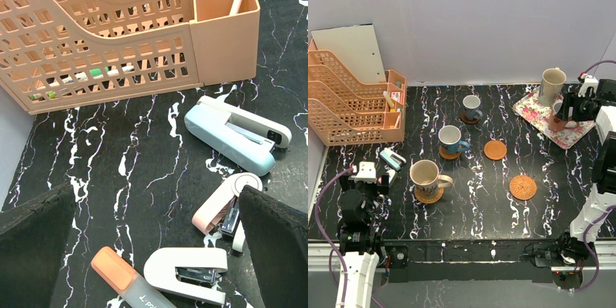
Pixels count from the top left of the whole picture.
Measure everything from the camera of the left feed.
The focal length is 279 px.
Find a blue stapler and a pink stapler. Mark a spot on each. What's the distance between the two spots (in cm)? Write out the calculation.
Blue stapler: at (237, 134), depth ≈ 26.8 cm
Pink stapler: at (221, 206), depth ≈ 23.9 cm
Difference in the image plane ≈ 6.8 cm
Depth difference = 26.8 - 23.9 = 2.9 cm
Distance = √(difference in the image plane² + depth difference²) = √(6.8² + 2.9²) = 7.4 cm
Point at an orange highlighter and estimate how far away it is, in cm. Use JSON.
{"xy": [121, 279], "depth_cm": 23.4}
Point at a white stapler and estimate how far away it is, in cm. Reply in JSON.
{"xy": [189, 269], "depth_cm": 22.2}
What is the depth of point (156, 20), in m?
0.43
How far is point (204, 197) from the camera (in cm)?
27.3
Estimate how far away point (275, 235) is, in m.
0.11
